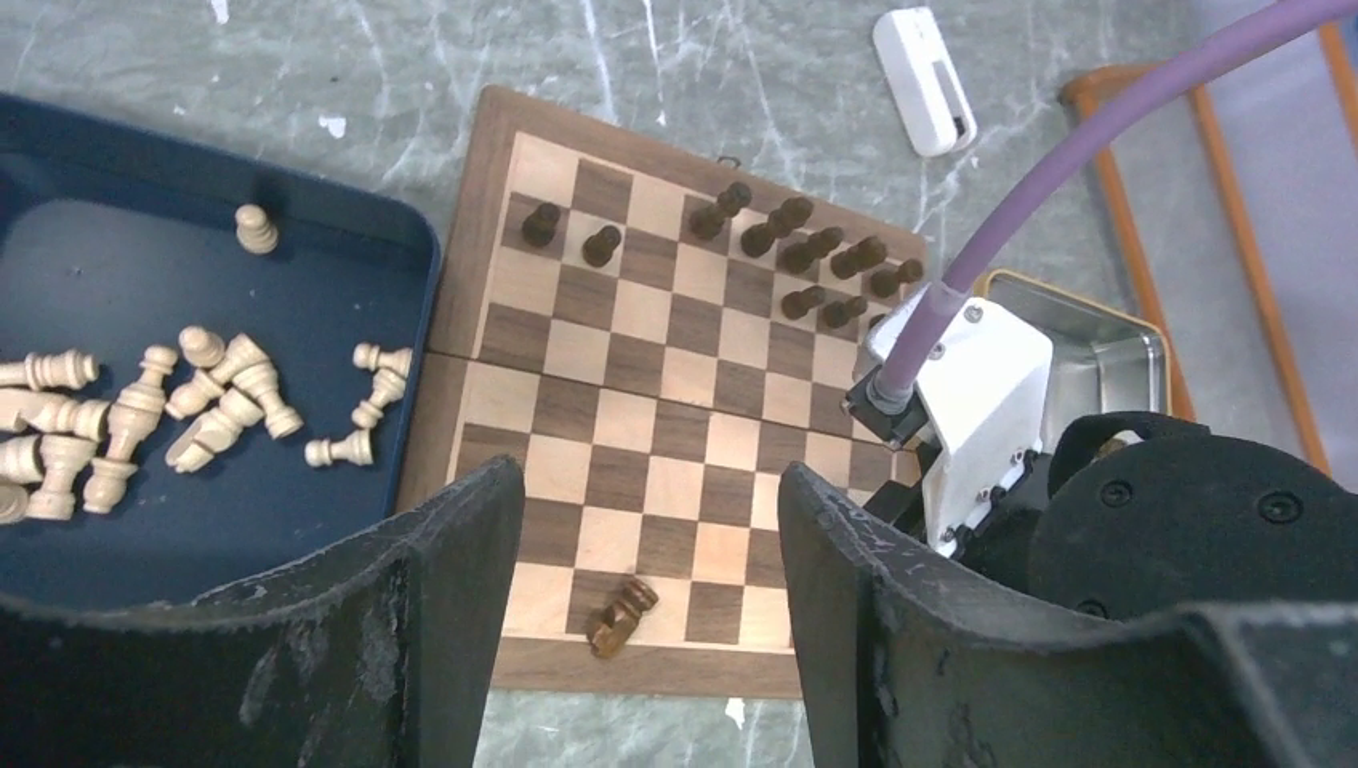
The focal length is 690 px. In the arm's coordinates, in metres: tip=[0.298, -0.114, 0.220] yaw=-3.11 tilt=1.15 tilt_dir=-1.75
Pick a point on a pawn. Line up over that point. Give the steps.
Pawn: at (257, 232)
Where the gripper would land: (488, 508)
Gap right in the image ≈ -0.110 m
Gap up in the image ≈ 0.115 m
Image right, in the arm's axes = (cos(yaw), sin(yaw)) = (cos(-3.11), sin(-3.11)) = (-1.000, -0.032)
Image up, in the arm's axes = (-sin(yaw), cos(yaw)) = (0.032, -1.000)
Move = gap right × image right + gap up × image up = -0.110 × (-1.000, -0.032) + 0.115 × (0.032, -1.000) = (0.114, -0.111) m
Target = tip + move = (0.298, -0.114) + (0.114, -0.111) = (0.412, -0.225) m
Length of the move = √(0.114² + (-0.111)²) = 0.159 m
Lined up already (within 0.02 m)? 0.159 ≥ 0.02, so no
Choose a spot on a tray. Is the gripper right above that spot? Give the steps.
Tray: at (125, 263)
Where the gripper would land: (488, 508)
Gap right in the image ≈ -0.159 m
Gap up in the image ≈ 0.099 m
Image right, in the arm's axes = (cos(yaw), sin(yaw)) = (cos(-3.11), sin(-3.11)) = (-1.000, -0.032)
Image up, in the arm's axes = (-sin(yaw), cos(yaw)) = (0.032, -1.000)
Move = gap right × image right + gap up × image up = -0.159 × (-1.000, -0.032) + 0.099 × (0.032, -1.000) = (0.162, -0.094) m
Target = tip + move = (0.298, -0.114) + (0.162, -0.094) = (0.460, -0.208) m
Length of the move = √(0.162² + (-0.094)²) = 0.187 m
Lined up (within 0.02 m)? 0.187 ≥ 0.02, so no
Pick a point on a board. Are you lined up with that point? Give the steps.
Board: at (630, 372)
Where the gripper would land: (488, 508)
Gap right in the image ≈ 0.062 m
Gap up in the image ≈ 0.069 m
Image right, in the arm's axes = (cos(yaw), sin(yaw)) = (cos(-3.11), sin(-3.11)) = (-1.000, -0.032)
Image up, in the arm's axes = (-sin(yaw), cos(yaw)) = (0.032, -1.000)
Move = gap right × image right + gap up × image up = 0.062 × (-1.000, -0.032) + 0.069 × (0.032, -1.000) = (-0.060, -0.071) m
Target = tip + move = (0.298, -0.114) + (-0.060, -0.071) = (0.238, -0.185) m
Length of the move = √((-0.060)² + (-0.071)²) = 0.093 m
Lined up (within 0.02 m)? 0.093 ≥ 0.02, so no
